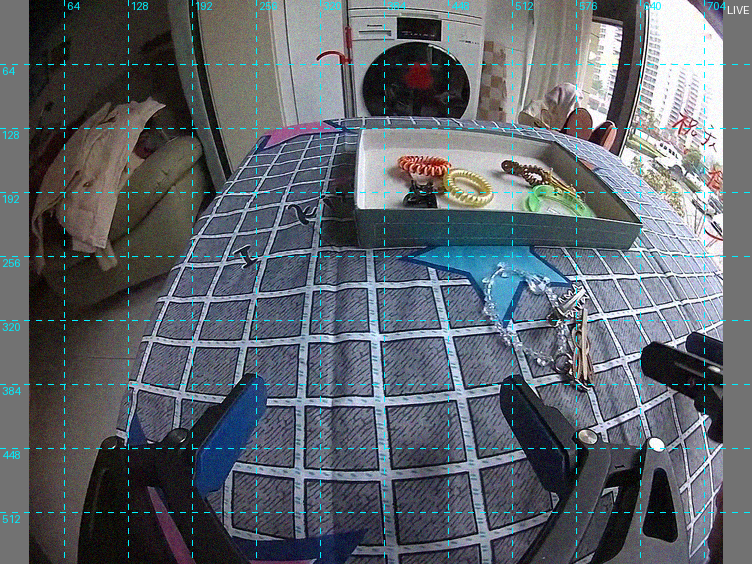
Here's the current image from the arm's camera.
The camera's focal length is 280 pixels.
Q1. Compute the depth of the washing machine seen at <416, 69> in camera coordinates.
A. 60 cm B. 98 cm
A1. B

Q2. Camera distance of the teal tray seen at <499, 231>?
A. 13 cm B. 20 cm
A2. B

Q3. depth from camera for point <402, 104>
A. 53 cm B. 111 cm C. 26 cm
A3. B

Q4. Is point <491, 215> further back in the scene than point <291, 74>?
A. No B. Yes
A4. A

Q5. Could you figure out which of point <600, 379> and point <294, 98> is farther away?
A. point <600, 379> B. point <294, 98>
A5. B

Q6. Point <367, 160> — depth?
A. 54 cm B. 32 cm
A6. B

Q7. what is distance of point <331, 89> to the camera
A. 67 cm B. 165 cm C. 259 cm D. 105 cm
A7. D

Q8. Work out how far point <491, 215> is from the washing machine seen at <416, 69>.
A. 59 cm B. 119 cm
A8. B

